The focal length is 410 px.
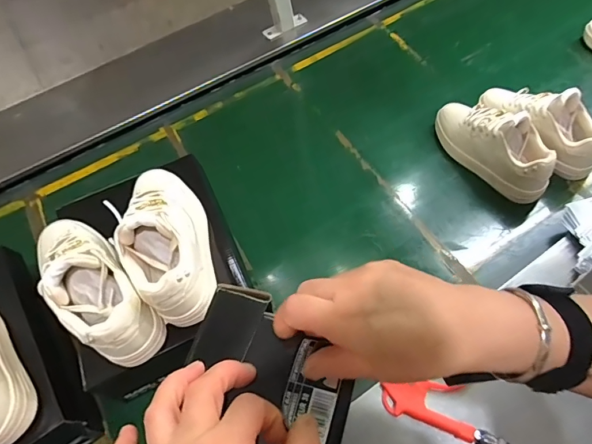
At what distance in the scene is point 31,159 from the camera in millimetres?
946

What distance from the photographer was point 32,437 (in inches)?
21.05

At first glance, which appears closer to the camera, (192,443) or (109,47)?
(192,443)

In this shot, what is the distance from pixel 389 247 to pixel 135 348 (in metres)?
0.415

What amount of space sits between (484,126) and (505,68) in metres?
0.341

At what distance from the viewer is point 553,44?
2.886 feet

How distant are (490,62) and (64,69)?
2083mm

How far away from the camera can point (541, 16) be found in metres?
0.907

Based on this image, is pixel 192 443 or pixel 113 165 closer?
pixel 192 443

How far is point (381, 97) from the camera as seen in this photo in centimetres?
89.6

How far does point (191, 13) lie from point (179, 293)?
2220mm

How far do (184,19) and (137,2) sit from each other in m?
0.400

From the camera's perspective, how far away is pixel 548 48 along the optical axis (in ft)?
2.901

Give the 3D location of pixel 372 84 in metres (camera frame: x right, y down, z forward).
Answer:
(0.180, -0.311, 0.922)

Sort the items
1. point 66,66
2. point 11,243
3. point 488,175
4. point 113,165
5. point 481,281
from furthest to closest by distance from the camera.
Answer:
point 66,66 > point 113,165 > point 11,243 > point 488,175 > point 481,281

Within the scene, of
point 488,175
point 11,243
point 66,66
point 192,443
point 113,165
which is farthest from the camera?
point 66,66

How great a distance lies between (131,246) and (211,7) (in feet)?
6.925

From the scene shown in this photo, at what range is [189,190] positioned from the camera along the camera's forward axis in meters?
0.649

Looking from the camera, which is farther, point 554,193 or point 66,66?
point 66,66

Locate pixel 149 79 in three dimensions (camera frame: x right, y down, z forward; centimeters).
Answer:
(-34.4, -34.0, 103.4)

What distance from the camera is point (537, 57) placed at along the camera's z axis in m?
0.893

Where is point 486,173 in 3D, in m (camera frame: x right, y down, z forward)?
(0.355, -0.089, 0.721)

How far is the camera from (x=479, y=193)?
2.401 feet
